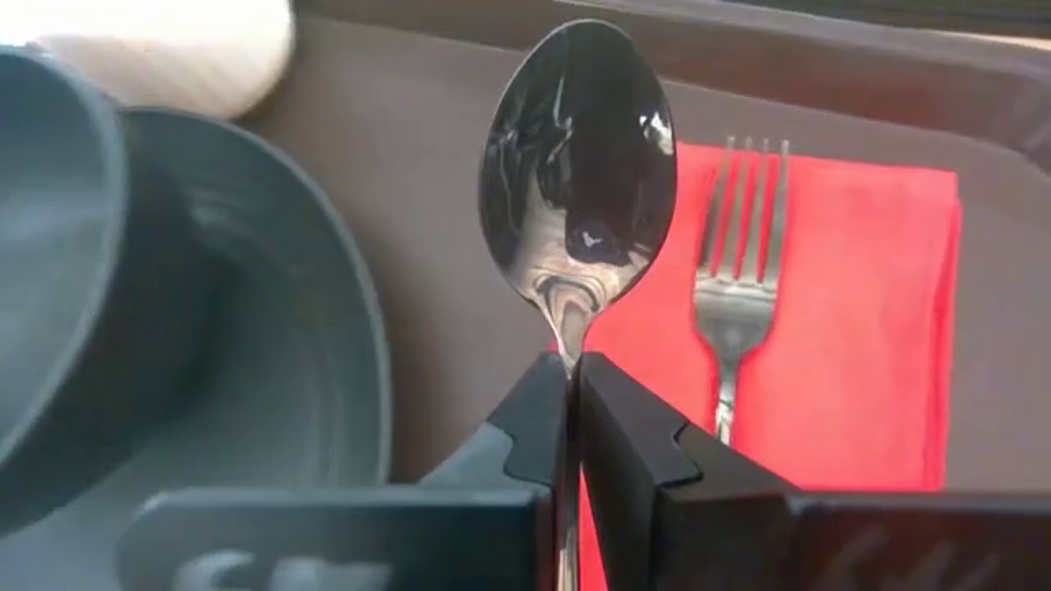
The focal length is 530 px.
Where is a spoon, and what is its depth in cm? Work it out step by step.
Pixel: (578, 156)
Edges: (508, 277), (651, 69)
Apparent span = √((651 - 508)² + (277 - 69)²) = 252 px
Actual span ≈ 5.1 cm
Depth = focal length · actual span / apparent span = 530 · 5.1 / 252 = 10.7 cm
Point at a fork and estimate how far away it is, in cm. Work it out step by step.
Pixel: (739, 276)
Edges: (694, 283), (775, 295)
Apparent span = √((775 - 694)² + (295 - 283)²) = 82 px
Actual span ≈ 2.4 cm
Depth = focal length · actual span / apparent span = 530 · 2.4 / 82 = 15.5 cm
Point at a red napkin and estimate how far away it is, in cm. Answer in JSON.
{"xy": [841, 424], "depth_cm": 14.8}
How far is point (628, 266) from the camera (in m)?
0.110
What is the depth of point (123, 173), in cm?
13.5
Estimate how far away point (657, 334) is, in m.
0.170
